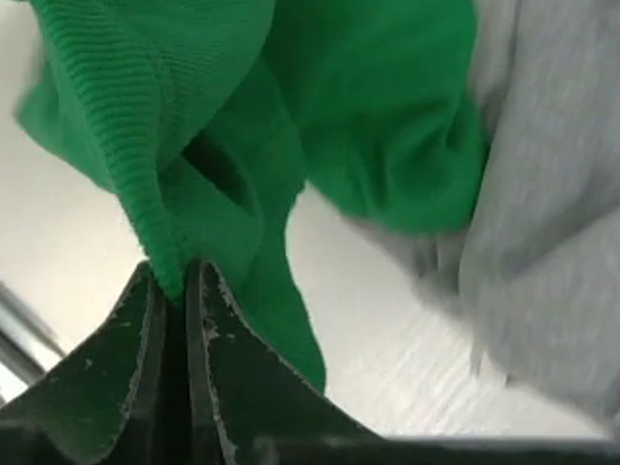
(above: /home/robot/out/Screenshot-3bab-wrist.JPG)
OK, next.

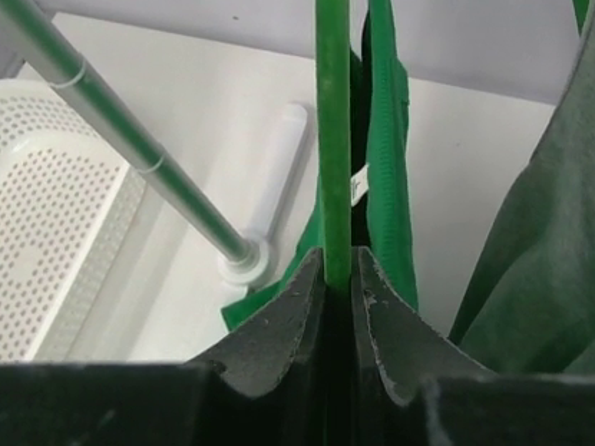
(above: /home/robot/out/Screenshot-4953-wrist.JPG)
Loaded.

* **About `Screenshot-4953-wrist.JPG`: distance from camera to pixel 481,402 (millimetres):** 33
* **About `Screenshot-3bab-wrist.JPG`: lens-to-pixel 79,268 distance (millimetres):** 358
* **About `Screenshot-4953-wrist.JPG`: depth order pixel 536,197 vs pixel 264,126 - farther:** pixel 264,126
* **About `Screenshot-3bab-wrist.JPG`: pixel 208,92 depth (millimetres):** 184
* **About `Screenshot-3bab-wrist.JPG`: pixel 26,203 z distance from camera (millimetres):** 355
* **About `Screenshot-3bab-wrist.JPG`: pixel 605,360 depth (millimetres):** 321
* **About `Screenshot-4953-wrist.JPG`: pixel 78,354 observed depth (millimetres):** 604
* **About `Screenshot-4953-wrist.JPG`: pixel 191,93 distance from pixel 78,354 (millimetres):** 319
